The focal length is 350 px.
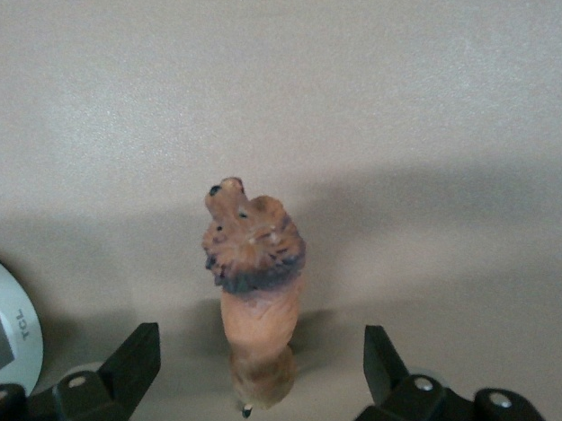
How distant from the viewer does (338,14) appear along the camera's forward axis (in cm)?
15.6

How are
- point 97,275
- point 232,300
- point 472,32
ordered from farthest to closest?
point 97,275 → point 472,32 → point 232,300

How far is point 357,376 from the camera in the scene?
7.16 inches

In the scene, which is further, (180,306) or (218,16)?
(180,306)

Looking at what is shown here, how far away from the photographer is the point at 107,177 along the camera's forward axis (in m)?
0.174

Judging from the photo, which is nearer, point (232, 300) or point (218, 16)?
point (232, 300)

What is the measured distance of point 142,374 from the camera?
132mm

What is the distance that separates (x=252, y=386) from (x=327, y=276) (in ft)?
0.205

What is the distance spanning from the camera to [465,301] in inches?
6.79

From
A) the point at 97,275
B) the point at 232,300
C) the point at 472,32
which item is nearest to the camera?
the point at 232,300

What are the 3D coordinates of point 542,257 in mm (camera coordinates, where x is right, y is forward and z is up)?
(128, 167, -23)

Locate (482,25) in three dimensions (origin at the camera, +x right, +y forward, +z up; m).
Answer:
(0.089, 0.153, 0.082)

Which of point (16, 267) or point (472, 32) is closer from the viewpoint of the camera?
point (472, 32)

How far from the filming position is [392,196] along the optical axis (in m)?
0.167

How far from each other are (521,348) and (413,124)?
128 millimetres

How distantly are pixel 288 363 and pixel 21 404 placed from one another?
0.092 m

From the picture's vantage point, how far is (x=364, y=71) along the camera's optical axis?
0.159 m

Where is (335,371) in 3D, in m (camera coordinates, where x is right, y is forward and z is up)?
(0.029, 0.182, -0.085)

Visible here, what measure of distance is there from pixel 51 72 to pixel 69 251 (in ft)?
0.291

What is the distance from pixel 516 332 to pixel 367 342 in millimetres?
89

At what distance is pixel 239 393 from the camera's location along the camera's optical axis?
14.3 centimetres

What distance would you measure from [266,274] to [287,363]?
0.206ft

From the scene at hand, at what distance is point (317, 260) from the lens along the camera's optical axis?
6.83 inches
